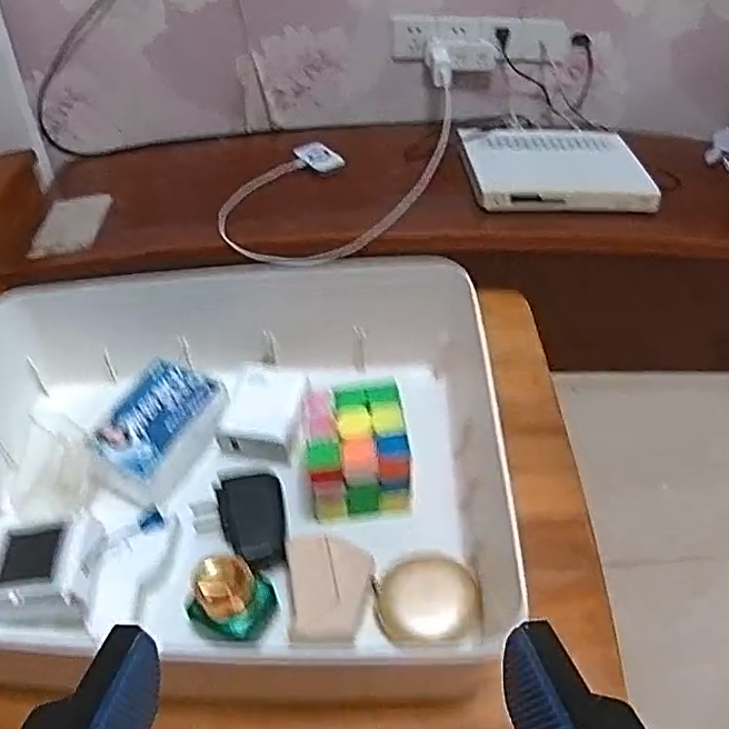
What is the camera-frame offset (left/right, up/down, forward/back) of the white tray at x=407, y=322 relative to the colour cube at x=357, y=438? Measure in inches.

right by 1.3 inches, then up by 2.9 inches, then forward by 2.6 inches

To bring the gold compact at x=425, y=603 over to the colour cube at x=357, y=438, does the robot need to move it down or up in the image?

up

Is the colour cube at x=357, y=438 more than 5.2 inches in width? (yes/no)

no

